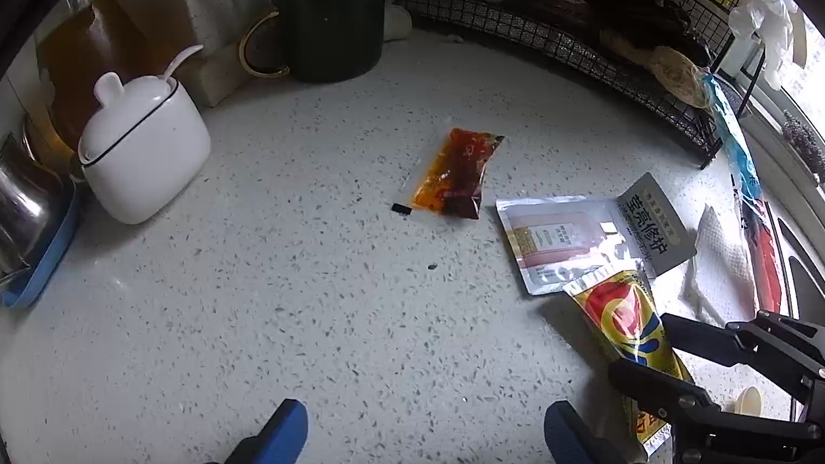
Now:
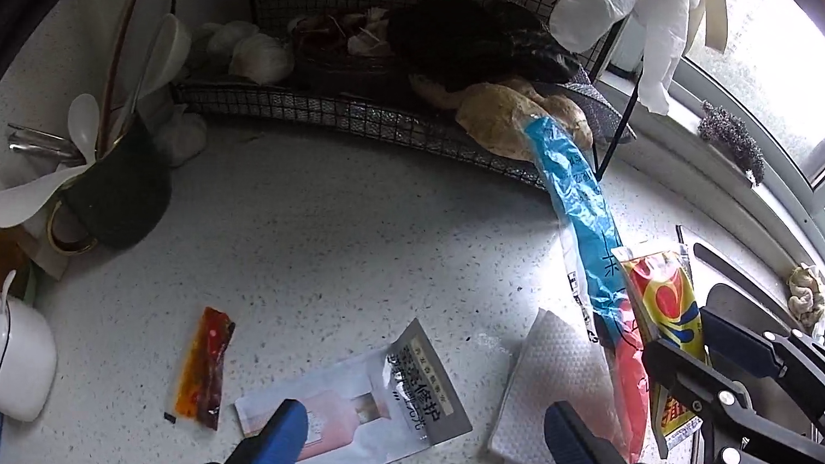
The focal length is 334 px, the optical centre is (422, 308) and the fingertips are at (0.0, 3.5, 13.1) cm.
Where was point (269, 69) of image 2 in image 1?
out of view
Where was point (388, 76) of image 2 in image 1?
[587, 27]
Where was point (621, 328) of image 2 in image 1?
[761, 221]
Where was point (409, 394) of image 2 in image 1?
[636, 234]
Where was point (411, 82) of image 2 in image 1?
[600, 36]
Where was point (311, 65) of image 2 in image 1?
out of view
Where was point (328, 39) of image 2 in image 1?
out of view
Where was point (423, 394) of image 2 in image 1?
[651, 232]
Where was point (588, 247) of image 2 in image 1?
[743, 159]
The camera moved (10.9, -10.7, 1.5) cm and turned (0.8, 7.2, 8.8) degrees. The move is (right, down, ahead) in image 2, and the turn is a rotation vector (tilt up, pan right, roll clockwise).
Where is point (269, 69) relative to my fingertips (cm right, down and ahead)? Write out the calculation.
Match in image 1: out of view, so can't triangulate
Depth by eye ≈ 18.3 cm
Right of the camera ≈ -11.5 cm
Down from the camera ≈ -18.0 cm
Offset = (right, down, depth) − fingertips = (-11.5, -18.0, 18.3) − (0.0, 3.5, 13.1) = (-11.5, -21.5, 5.2) cm
Between the fingers? no
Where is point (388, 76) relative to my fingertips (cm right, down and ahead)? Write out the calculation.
Match in image 1: (587, 27)
Lens distortion: too large to triangulate
Depth by eye ≈ 19.2 cm
Right of the camera ≈ -2.4 cm
Down from the camera ≈ -16.3 cm
Offset = (right, down, depth) − fingertips = (-2.4, -16.3, 19.2) − (0.0, 3.5, 13.1) = (-2.4, -19.8, 6.1) cm
Between the fingers? no
